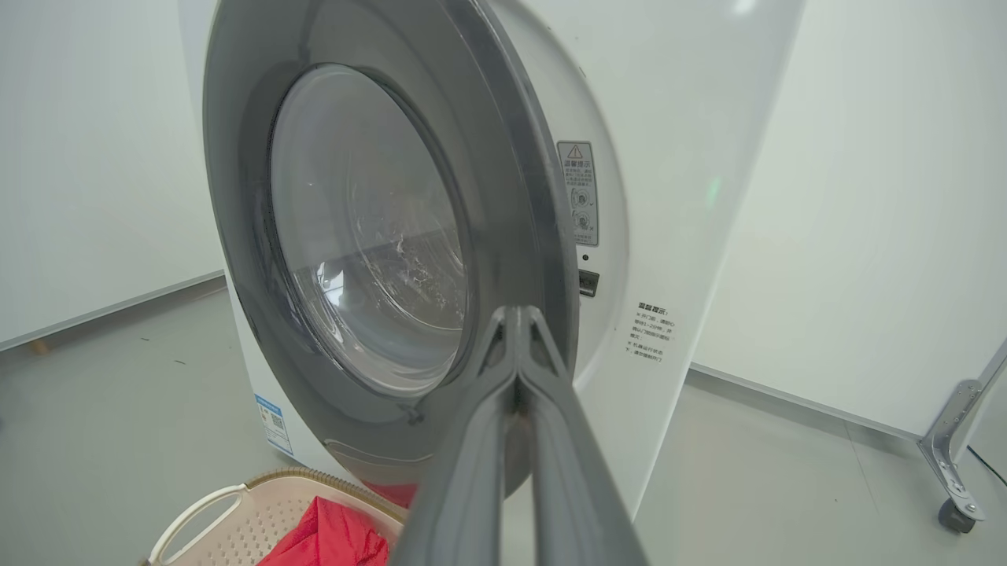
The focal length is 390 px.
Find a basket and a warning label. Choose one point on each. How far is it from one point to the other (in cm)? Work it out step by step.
Basket: pixel (239, 537), depth ≈ 41.6 cm
Warning label: pixel (575, 150), depth ≈ 26.4 cm
Gap across the image ≈ 50.9 cm
Depth gap = 41.6 − 26.4 = 15.2 cm
Distance = √(gap across the image² + depth gap²) = √(50.9² + 15.2²) = 53.1 cm
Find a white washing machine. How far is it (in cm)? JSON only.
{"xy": [481, 156], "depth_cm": 16.6}
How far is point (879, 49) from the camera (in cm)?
53.3
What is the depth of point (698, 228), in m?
0.235
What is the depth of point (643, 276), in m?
0.259
